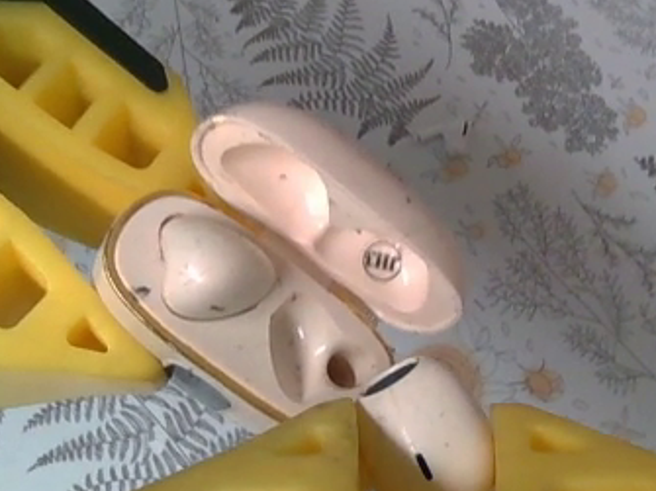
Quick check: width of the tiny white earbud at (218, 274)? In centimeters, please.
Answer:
1.7
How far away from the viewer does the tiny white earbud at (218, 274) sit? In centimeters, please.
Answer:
11.7
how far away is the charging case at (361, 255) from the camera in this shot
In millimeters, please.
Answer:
136
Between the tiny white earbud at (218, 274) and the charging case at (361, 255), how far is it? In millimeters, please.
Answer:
28
